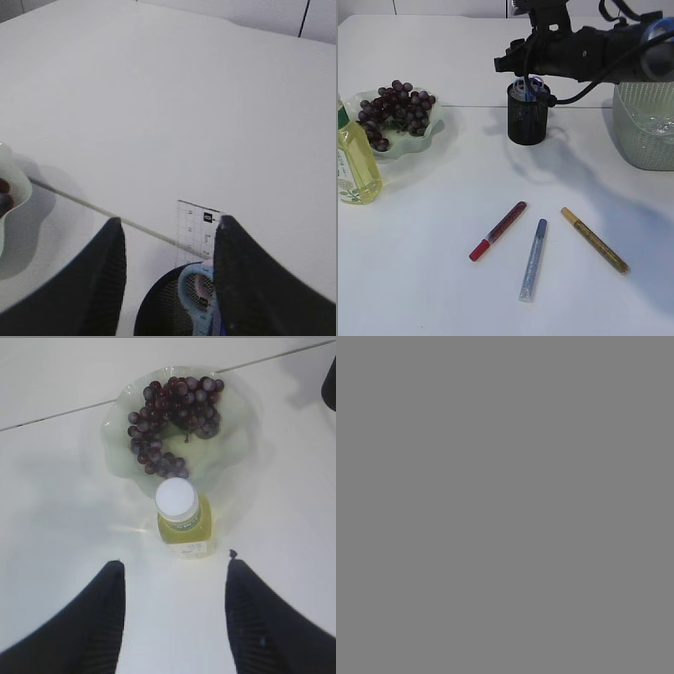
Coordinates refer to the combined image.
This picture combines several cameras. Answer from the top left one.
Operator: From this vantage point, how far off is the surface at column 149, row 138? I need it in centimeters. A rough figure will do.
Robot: 44 cm
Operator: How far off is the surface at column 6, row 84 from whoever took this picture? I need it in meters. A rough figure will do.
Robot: 0.54 m
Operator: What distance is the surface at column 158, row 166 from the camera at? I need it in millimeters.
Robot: 405 mm
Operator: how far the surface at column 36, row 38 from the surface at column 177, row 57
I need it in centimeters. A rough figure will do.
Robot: 29 cm
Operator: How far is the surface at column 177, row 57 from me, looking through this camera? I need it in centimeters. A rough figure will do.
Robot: 62 cm
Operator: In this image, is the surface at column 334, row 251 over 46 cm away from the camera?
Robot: no
